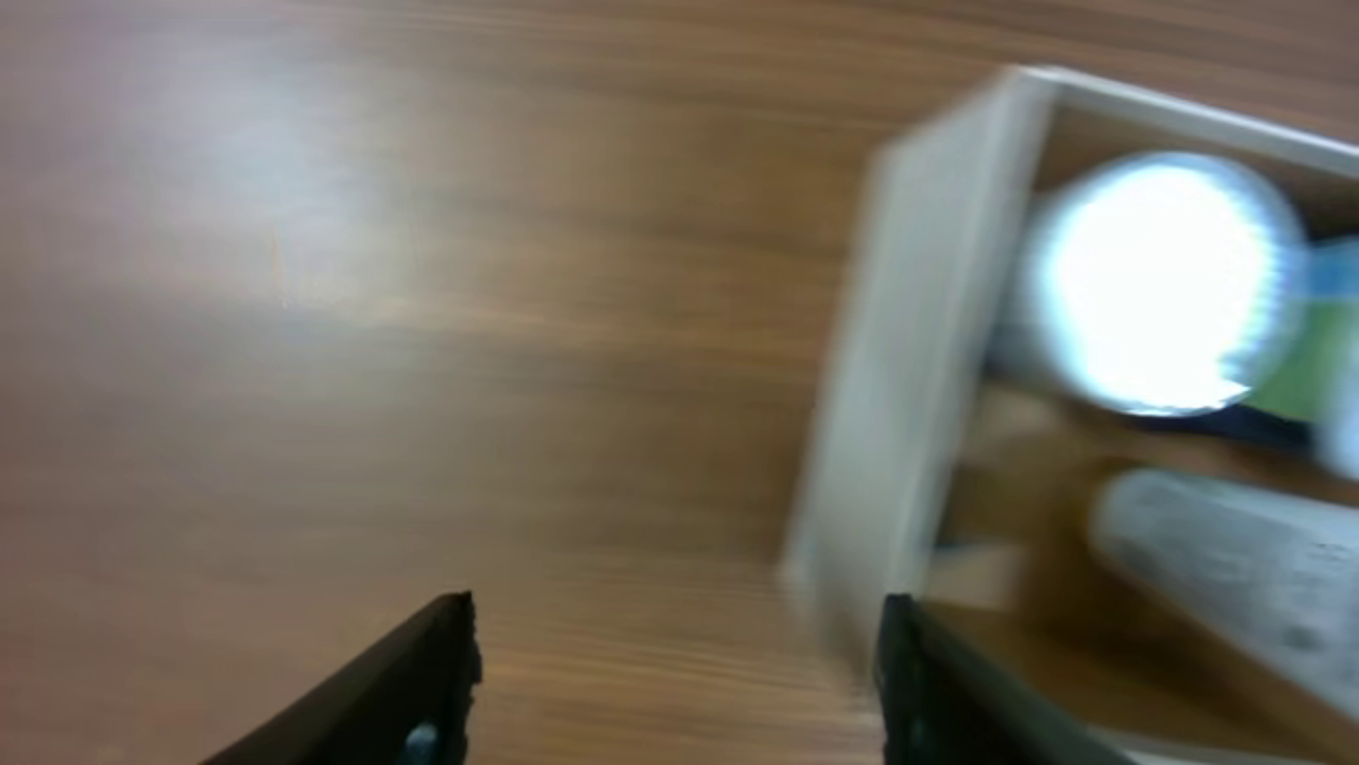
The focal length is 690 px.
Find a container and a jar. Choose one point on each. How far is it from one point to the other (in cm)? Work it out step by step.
Container: pixel (914, 404), depth ~ 20.6 cm
Jar: pixel (1158, 277), depth ~ 20.6 cm
Offset in the image plane ~ 8.3 cm
Depth offset = 20.6 - 20.6 = 0.0 cm
Straight-line distance = sqrt(offset in the image plane**2 + depth offset**2) = sqrt(8.3**2 + 0.0**2) = 8.3 cm
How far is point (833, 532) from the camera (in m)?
0.257
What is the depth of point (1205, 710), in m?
0.248
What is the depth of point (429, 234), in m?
0.270
